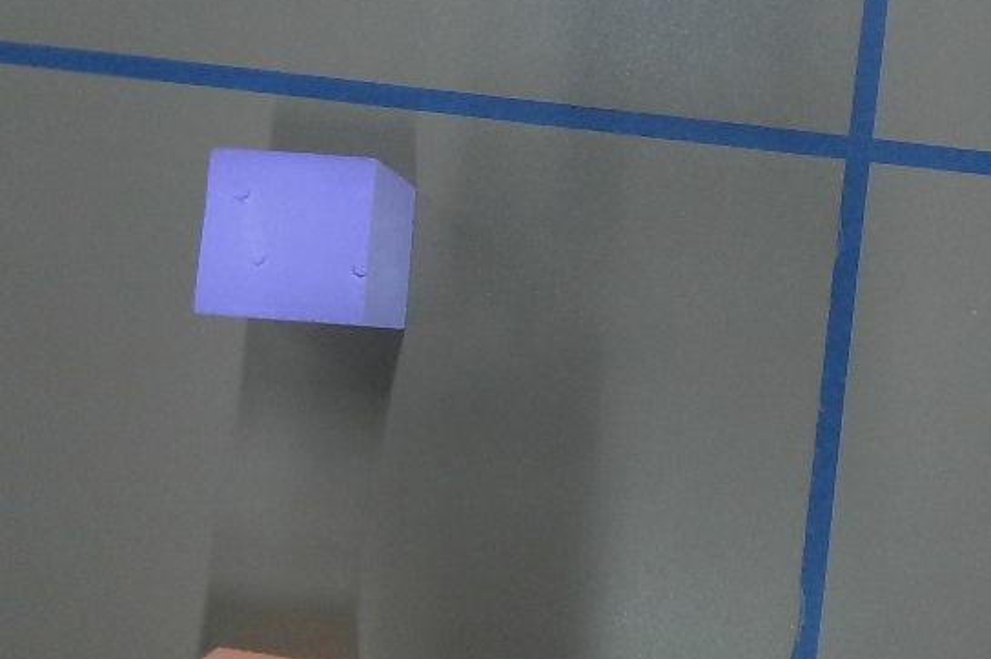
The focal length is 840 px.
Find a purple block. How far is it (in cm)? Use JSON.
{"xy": [305, 232], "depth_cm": 29.9}
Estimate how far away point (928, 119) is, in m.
0.354
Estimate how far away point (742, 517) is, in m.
0.344
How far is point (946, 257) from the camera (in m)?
0.349
